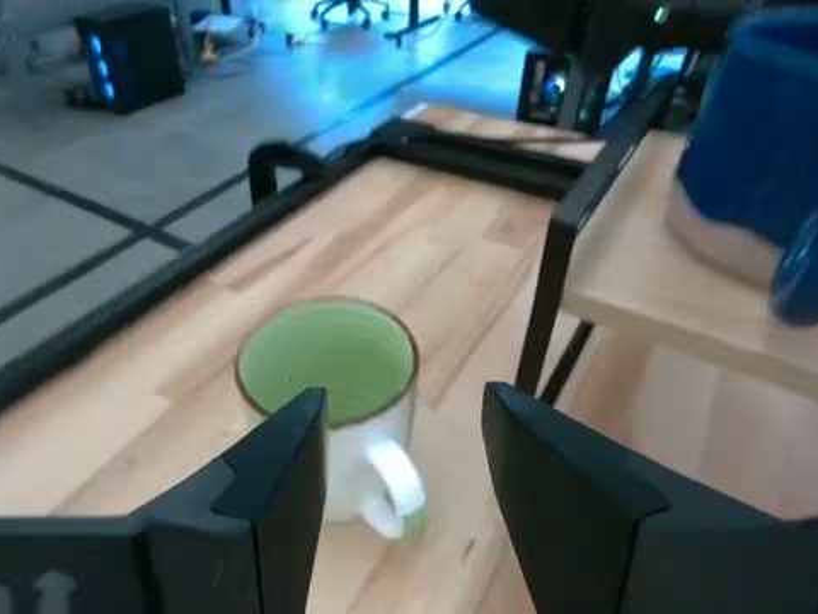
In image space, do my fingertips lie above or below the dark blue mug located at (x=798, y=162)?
below
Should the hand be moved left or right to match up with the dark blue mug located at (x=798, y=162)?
right
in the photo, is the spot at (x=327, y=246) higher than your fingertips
yes
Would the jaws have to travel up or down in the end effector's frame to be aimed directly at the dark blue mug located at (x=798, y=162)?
up
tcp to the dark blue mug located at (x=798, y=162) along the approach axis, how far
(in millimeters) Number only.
105
